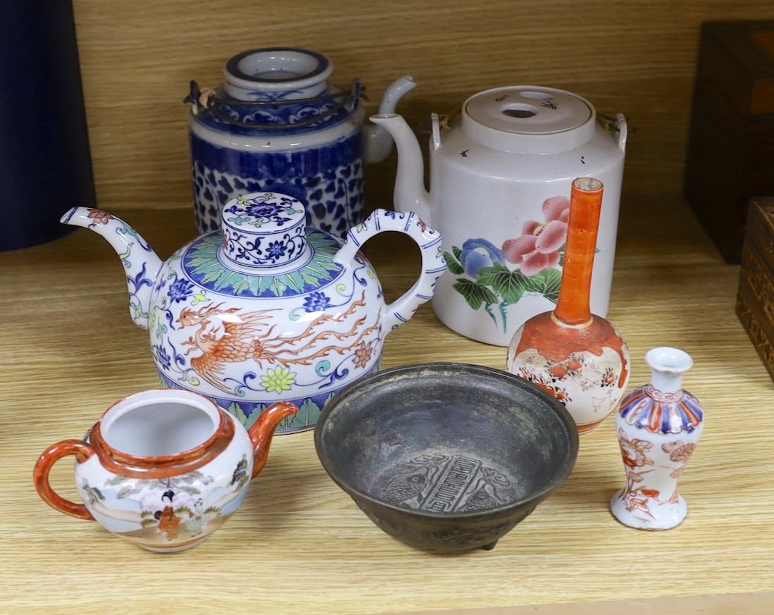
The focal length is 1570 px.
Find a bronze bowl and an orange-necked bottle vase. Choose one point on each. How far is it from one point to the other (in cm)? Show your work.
Bronze bowl: pixel (446, 451), depth ≈ 99.8 cm
Orange-necked bottle vase: pixel (573, 328), depth ≈ 99.9 cm
Offset in the image plane ≈ 11.2 cm
Depth offset = 99.9 - 99.8 = 0.1 cm
Straight-line distance = √(offset in the image plane² + depth offset²) = √(11.2² + 0.1²) = 11.2 cm
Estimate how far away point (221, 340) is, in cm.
97.8
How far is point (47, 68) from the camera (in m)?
1.152
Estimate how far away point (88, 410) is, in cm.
104.0
